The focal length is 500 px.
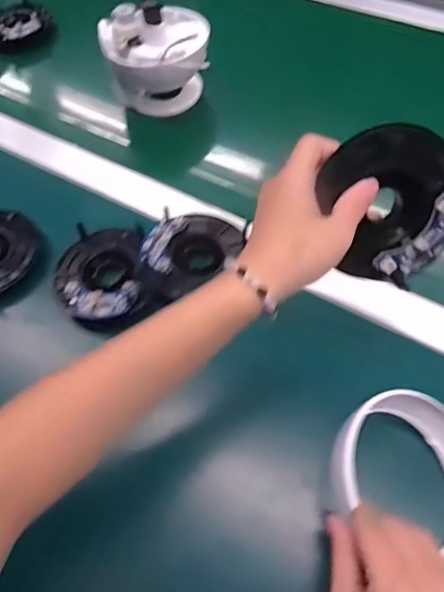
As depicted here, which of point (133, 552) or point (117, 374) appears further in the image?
point (133, 552)

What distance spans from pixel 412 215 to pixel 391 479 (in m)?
0.198

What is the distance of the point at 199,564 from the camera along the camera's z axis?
52.1cm

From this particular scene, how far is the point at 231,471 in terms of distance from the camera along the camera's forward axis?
541 mm

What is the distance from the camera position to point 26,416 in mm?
283

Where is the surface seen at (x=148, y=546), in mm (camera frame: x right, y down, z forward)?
(-76, 259, 522)

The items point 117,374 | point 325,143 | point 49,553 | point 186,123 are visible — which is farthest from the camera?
point 186,123

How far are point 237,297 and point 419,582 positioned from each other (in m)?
0.174

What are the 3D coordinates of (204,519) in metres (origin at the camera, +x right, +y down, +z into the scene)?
(-0.018, 0.237, 0.532)

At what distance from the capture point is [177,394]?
1.760 feet

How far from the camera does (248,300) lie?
0.939 feet

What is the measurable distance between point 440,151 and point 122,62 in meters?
0.393

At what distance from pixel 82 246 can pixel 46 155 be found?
1.304 ft

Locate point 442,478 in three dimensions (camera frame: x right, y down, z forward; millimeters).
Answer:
(161, 133, 366)

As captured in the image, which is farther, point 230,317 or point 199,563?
point 199,563

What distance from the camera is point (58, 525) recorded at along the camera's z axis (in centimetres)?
49.5

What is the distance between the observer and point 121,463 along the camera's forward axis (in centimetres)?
51.7

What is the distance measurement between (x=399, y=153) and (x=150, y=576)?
1.538 feet

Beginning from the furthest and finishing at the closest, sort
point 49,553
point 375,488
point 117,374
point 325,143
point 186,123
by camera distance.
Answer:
point 186,123 → point 49,553 → point 375,488 → point 325,143 → point 117,374

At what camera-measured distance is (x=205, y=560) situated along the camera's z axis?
0.522 metres

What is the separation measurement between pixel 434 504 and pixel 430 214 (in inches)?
8.25

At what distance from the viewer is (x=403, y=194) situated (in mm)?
323

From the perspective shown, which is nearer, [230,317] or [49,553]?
[230,317]
